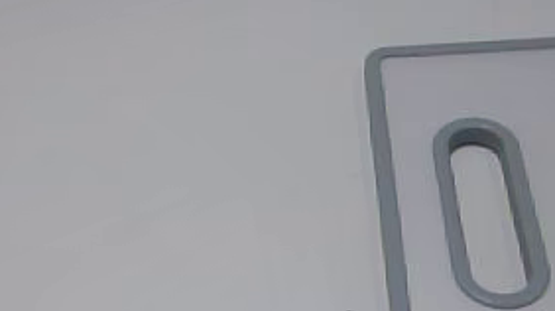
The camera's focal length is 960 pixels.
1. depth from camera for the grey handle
469 millimeters
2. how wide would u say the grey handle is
40 millimeters
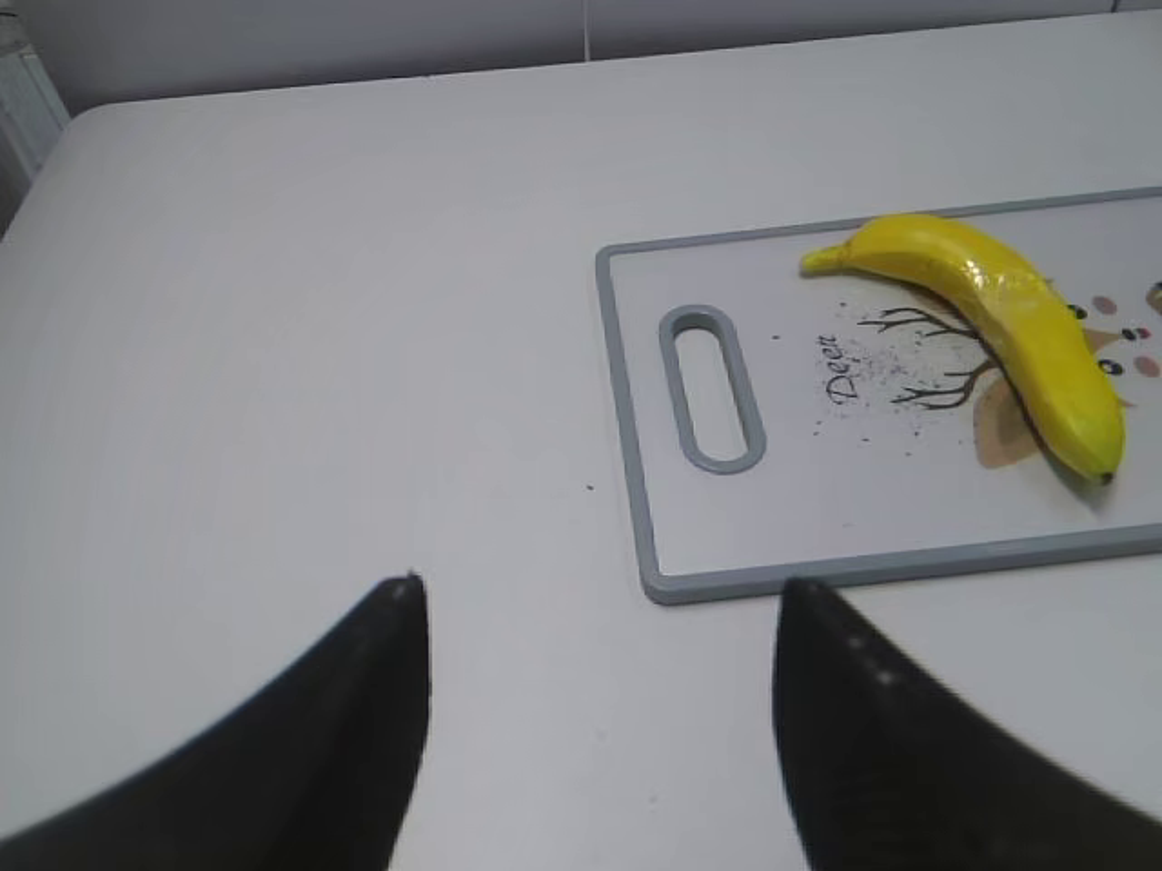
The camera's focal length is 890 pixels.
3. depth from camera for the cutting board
414 millimeters
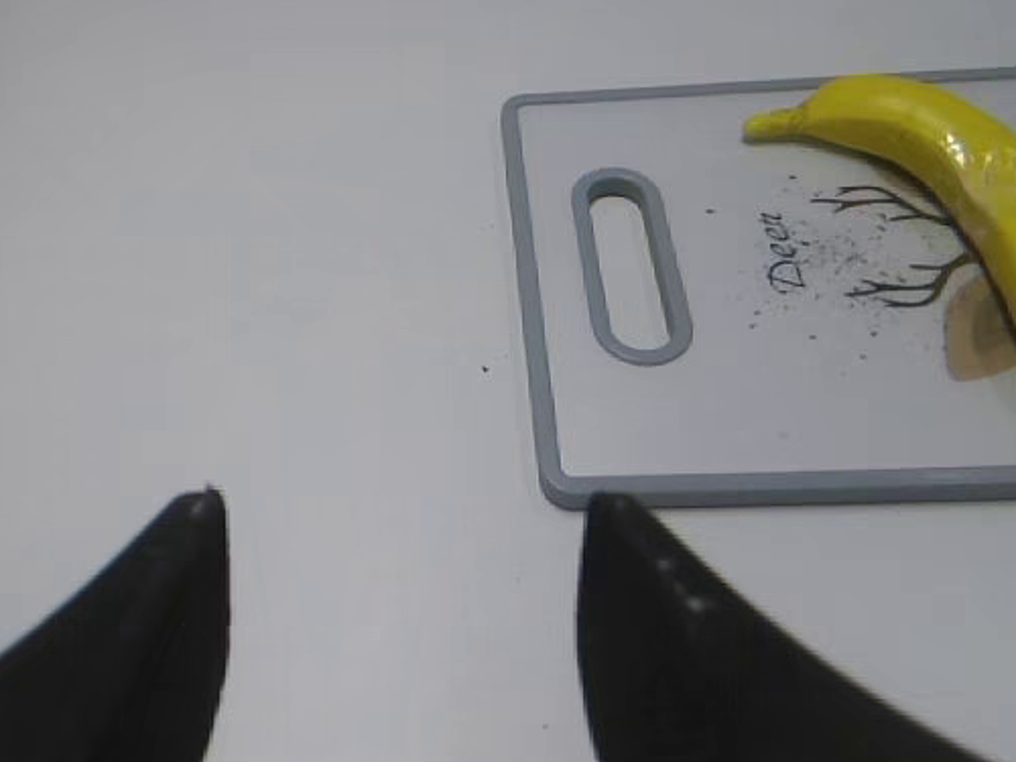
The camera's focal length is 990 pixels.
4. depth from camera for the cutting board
420 millimeters
